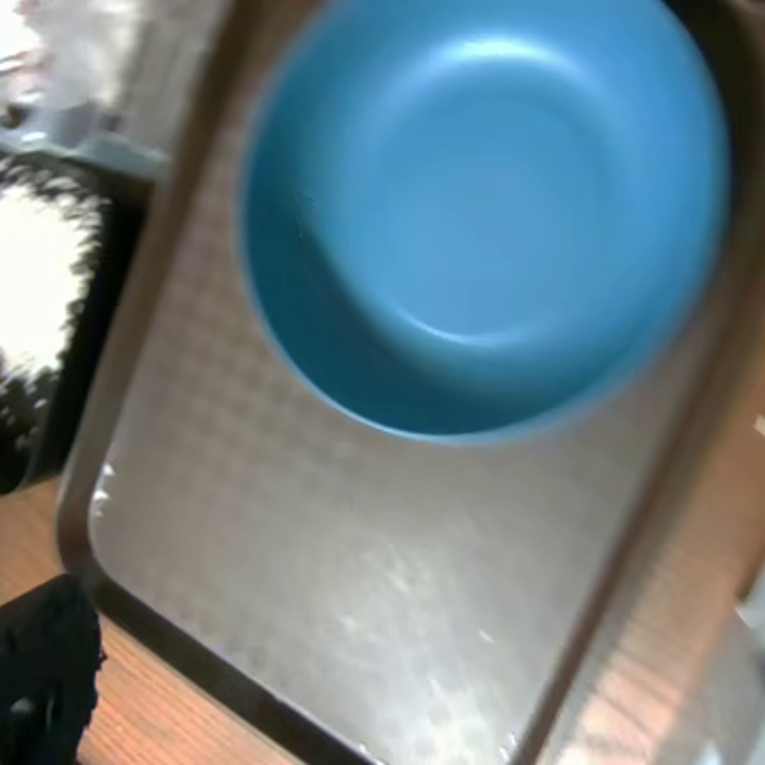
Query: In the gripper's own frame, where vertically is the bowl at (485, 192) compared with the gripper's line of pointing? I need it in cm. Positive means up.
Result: 1.7
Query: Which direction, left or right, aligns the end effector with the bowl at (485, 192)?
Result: right
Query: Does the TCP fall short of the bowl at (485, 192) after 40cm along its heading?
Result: no
